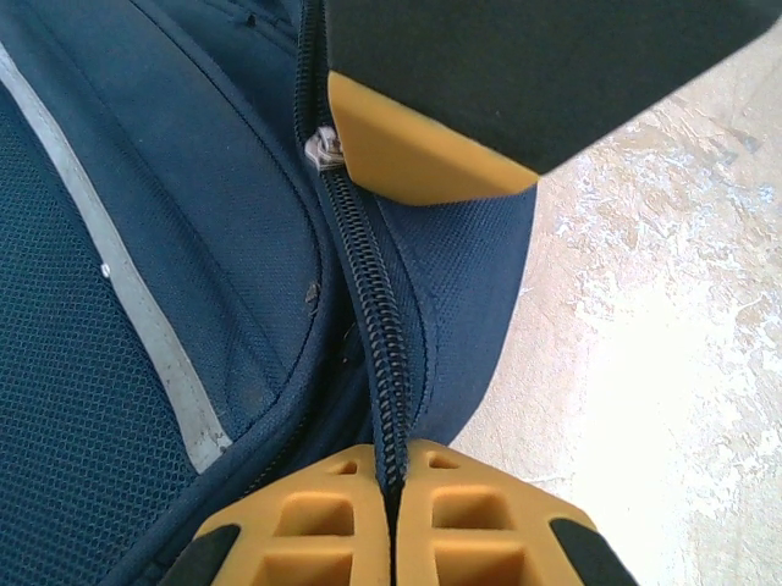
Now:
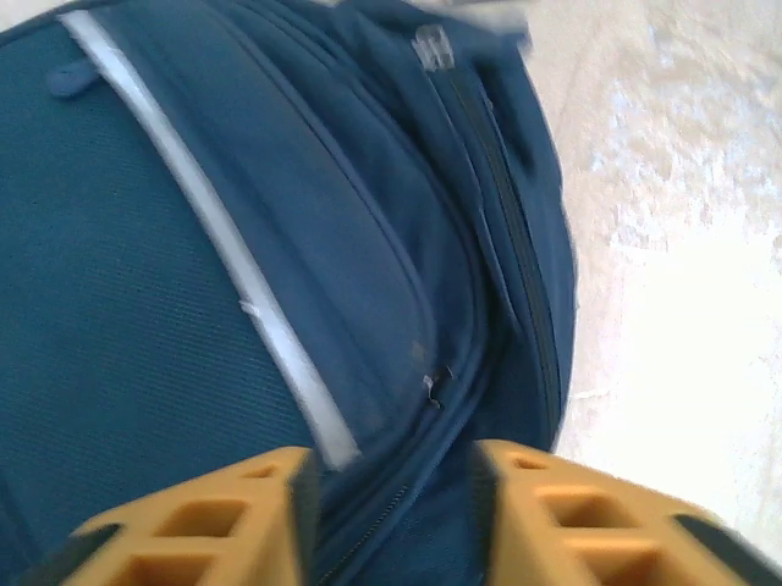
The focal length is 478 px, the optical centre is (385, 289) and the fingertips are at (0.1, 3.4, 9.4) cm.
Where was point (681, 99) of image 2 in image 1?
[647, 168]
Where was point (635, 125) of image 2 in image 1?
[603, 191]
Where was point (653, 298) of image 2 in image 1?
[618, 374]
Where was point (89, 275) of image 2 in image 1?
out of view
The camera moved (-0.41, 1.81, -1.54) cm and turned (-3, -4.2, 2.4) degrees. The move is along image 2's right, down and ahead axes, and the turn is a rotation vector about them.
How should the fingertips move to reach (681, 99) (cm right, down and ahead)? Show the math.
Same point in image 1: (647, 168)
Lens distortion: small
Without the rotation = (647, 168) rotated by (3, 4.2, -2.4) degrees = (693, 123)
Disparity in y = 123 - 99 = 24 px
Pixels from centre = 123 - 289 = -166 px
Depth = (focal length · move down - pixels from centre · move ahead) / disparity = (478 · 1.81 - (-166) · (-1.54)) / 24 = (865.18 - 255.64) / 24 = 609.54 / 24 = 25.4 cm
Right of the camera ≈ 15.9 cm
Down from the camera ≈ -10.3 cm
From the fingertips = (right, down, depth) - fingertips = (15.9, -10.3, 25.4) - (0.1, 3.4, 9.4) = (15.8, -13.7, 16.0) cm
Between the fingers? no
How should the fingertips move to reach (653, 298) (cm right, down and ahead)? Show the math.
Same point in image 1: (618, 374)
Lens distortion: small
Without the rotation = (618, 374) rotated by (3, 4.2, -2.4) degrees = (664, 340)
Disparity in y = 340 - 298 = 42 px
Pixels from centre = 340 - 289 = 51 px
Depth = (focal length · move down - pixels from centre · move ahead) / disparity = (478 · 1.81 - 51 · (-1.54)) / 42 = (865.18 - (-78.54)) / 42 = 943.72 / 42 = 22.5 cm
Right of the camera = (x - centre x) · depth / focal length = (653 - 385) · 22.5 / 478 = 12.6 cm
Down from the camera = (y - centre y) · depth / focal length = (298 - 289) · 22.5 / 478 = 0.4 cm
From the fingertips = (right, down, depth) - fingertips = (12.6, 0.4, 22.5) - (0.1, 3.4, 9.4) = (12.5, -3.0, 13.1) cm
Between the fingers? no
